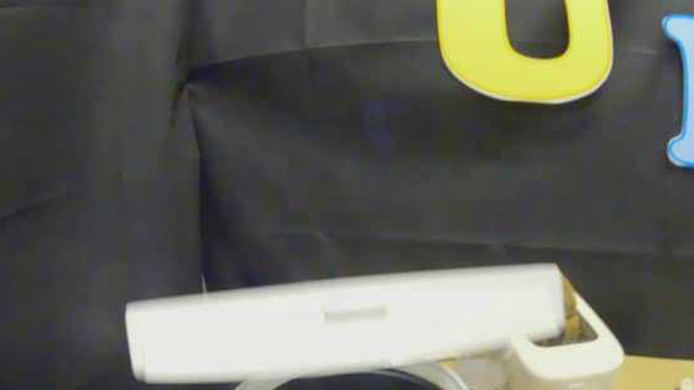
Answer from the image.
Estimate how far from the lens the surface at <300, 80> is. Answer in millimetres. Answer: 822
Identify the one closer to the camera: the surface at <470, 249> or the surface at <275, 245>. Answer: surface at <470, 249>
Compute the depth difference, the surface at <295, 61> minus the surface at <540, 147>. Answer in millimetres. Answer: 158
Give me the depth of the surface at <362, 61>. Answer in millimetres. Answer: 763
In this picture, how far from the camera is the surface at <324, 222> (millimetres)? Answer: 857
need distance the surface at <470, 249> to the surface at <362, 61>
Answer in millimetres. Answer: 467
